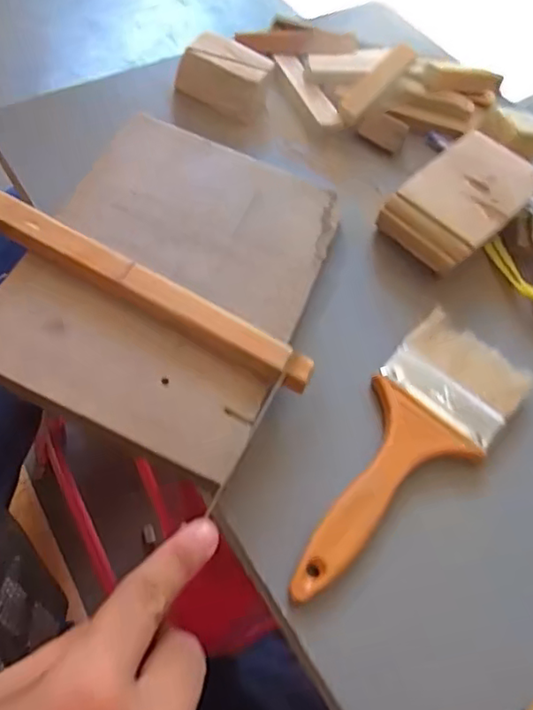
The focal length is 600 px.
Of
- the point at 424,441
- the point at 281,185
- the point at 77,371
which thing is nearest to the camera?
the point at 77,371

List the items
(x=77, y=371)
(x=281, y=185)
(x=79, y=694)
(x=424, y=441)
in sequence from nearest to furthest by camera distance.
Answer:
(x=79, y=694) < (x=77, y=371) < (x=424, y=441) < (x=281, y=185)

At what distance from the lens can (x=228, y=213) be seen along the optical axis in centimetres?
38.2

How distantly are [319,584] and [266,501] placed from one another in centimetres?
4.6

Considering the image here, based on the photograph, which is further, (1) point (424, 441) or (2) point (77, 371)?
(1) point (424, 441)

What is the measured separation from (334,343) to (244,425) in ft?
0.476

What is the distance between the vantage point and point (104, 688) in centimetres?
18.4

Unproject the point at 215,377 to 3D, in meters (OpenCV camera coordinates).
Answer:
(-0.029, 0.010, 0.322)

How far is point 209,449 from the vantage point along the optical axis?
1.018 feet

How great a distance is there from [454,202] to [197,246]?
0.562ft

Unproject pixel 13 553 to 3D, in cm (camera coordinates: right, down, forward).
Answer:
(-17.1, 13.2, 39.3)

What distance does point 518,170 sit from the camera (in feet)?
1.379

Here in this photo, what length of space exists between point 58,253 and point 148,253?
5.5cm

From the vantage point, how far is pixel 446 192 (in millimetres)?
412

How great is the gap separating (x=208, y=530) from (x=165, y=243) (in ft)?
0.575

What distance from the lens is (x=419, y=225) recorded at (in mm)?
397

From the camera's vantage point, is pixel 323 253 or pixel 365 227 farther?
pixel 365 227

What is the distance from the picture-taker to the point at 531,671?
32.1 centimetres

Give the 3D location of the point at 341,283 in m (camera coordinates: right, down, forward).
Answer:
(0.049, -0.053, 0.433)

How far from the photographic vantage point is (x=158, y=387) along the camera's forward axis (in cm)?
31.5

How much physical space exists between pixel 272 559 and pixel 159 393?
100mm

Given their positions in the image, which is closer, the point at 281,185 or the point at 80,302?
the point at 80,302

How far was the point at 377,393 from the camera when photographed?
0.361 metres
